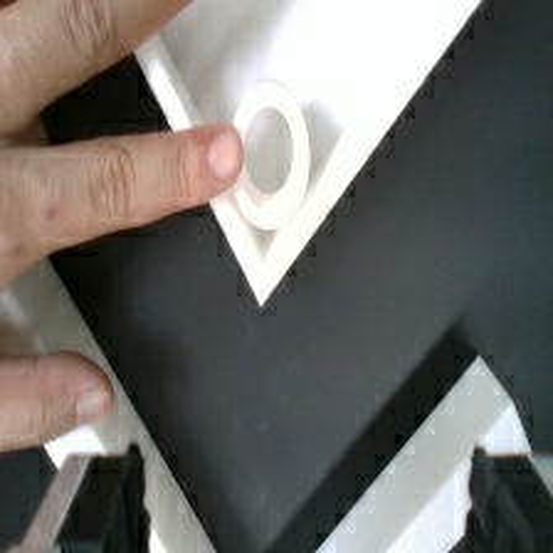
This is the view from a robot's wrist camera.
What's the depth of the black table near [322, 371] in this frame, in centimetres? Looks like 19.9 cm.
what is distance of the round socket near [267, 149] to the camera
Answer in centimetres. I'd say 17.8 cm.
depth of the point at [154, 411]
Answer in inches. The point at [154, 411] sits about 7.8 in away.
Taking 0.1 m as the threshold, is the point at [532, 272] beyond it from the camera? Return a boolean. True
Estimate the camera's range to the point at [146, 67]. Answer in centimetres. The depth is 14.5 cm.
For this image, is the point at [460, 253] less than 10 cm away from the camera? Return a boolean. False
